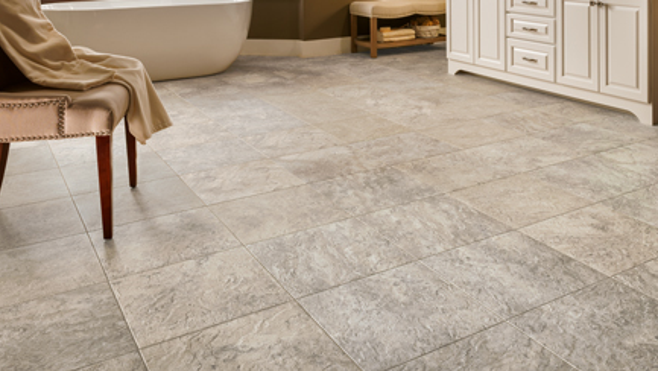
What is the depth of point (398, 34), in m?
5.934
